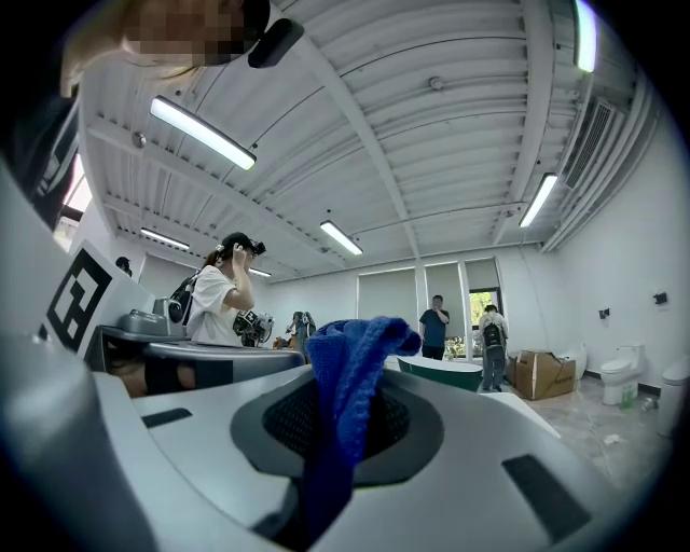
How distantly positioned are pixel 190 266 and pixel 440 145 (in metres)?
6.160

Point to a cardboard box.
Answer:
(539, 373)

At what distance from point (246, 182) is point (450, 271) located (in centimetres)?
419.4

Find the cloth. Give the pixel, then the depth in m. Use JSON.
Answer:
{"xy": [361, 339], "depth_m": 0.079}

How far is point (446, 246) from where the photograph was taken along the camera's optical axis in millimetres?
3180

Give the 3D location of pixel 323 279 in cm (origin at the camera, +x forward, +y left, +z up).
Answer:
(482.1, 53.6, 14.5)

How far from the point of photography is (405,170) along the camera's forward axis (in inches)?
65.68

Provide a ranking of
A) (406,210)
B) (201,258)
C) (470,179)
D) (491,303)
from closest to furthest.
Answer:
1. (470,179)
2. (406,210)
3. (491,303)
4. (201,258)

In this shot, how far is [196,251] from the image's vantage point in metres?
3.693

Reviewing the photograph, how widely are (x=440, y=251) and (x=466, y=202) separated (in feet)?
4.642

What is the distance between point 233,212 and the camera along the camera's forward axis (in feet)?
8.013

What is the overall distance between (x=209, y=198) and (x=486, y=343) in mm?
5064

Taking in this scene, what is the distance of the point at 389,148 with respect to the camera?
4.630 ft

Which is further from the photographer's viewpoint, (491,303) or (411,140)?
(491,303)

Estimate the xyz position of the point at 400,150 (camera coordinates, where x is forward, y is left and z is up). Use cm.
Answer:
(142.1, -63.1, 145.2)

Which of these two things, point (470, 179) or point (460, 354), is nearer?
point (470, 179)

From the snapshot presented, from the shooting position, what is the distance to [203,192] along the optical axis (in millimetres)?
1891

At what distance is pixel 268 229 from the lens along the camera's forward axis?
297.4cm

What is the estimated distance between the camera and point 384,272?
4090mm
